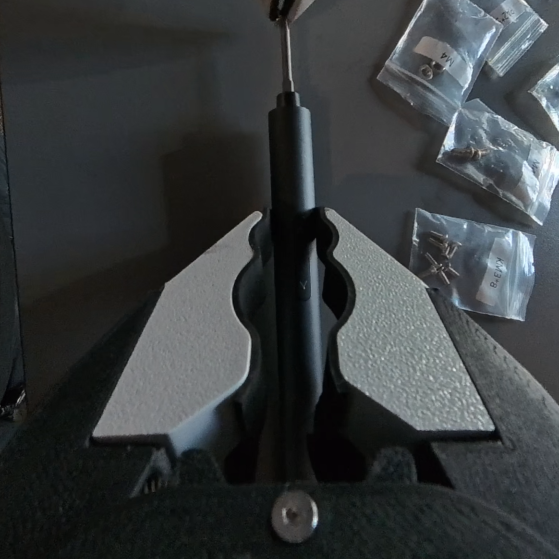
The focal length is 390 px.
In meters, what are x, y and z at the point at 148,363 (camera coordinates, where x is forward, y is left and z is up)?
(0.080, 0.026, -0.016)

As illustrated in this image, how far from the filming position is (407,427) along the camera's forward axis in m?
0.066

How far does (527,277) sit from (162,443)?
6.82 inches

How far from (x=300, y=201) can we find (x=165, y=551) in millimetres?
109

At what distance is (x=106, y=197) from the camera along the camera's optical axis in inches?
5.68

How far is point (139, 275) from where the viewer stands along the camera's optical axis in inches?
5.75

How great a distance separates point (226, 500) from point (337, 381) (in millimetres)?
28

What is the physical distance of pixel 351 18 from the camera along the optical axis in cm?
16.4

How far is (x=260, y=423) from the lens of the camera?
0.152m

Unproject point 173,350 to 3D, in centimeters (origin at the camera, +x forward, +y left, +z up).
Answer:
(8.2, 2.1, -1.4)

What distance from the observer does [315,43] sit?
160 mm

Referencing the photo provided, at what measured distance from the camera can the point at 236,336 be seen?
0.275 ft

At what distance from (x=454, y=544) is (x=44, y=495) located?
5.7 cm

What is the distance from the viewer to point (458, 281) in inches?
6.62

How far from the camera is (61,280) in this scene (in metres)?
0.141

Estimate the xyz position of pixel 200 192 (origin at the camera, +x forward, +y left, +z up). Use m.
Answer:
(0.151, 0.030, 0.035)
